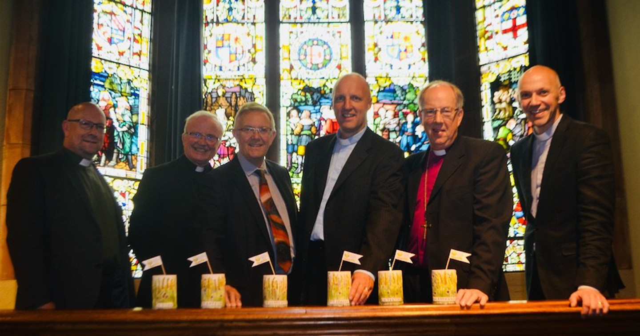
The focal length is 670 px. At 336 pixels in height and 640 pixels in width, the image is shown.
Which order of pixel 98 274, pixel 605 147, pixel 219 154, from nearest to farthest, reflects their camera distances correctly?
pixel 605 147
pixel 98 274
pixel 219 154

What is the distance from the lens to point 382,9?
6.65 meters

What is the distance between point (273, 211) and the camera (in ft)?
10.8

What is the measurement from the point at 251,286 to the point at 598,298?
1.54 meters

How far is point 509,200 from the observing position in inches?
113

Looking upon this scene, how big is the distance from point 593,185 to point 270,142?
1557mm

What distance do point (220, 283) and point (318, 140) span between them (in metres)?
1.15

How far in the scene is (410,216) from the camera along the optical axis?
3.04m

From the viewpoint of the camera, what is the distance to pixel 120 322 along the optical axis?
7.21 ft

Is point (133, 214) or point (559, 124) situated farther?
point (133, 214)

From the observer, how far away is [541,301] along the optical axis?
2361mm

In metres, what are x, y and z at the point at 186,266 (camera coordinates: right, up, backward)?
(-0.74, -0.55, -3.68)

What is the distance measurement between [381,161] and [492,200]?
56cm

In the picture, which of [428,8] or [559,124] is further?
[428,8]

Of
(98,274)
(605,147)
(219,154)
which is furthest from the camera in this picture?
(219,154)

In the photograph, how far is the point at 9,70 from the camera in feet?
16.6

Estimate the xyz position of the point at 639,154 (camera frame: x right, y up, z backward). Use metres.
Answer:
(2.13, 0.09, -4.46)

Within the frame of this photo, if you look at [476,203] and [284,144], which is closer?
[476,203]

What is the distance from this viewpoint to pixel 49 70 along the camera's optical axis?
5.21m

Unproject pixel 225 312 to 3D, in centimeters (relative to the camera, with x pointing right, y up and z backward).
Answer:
(-32, -49, -224)

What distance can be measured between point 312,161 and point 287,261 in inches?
20.8

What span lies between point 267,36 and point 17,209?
384cm

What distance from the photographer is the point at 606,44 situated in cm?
496
